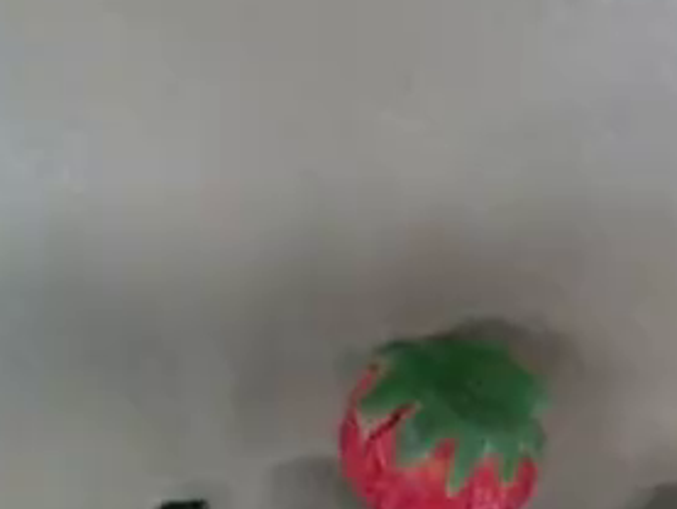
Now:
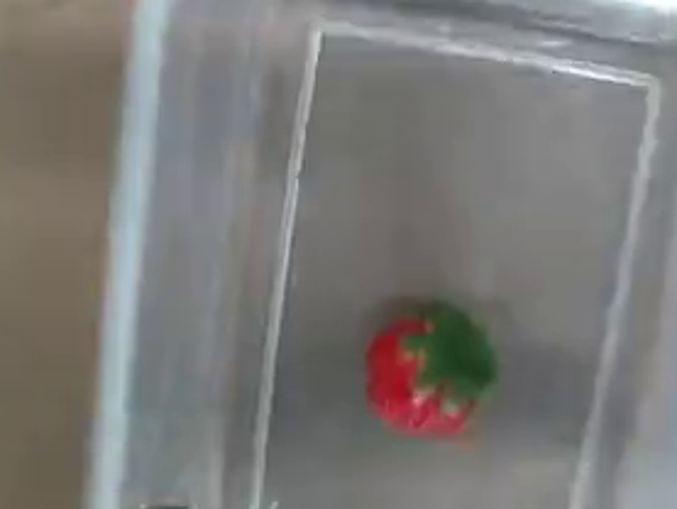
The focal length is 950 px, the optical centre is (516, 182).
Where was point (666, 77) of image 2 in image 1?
out of view
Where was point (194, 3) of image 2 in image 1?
out of view
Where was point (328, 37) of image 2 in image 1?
out of view
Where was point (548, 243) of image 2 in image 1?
out of view
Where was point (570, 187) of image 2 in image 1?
out of view
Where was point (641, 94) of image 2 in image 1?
out of view
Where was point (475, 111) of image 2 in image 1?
out of view
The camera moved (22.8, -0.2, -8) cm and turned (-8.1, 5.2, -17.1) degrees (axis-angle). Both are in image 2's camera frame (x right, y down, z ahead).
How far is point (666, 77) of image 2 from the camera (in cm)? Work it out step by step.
In image 1: out of view, so can't triangulate
Depth by eye ≈ 23.8 cm
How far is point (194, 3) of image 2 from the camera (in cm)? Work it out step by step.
In image 1: out of view, so can't triangulate
Depth by eye ≈ 18.4 cm
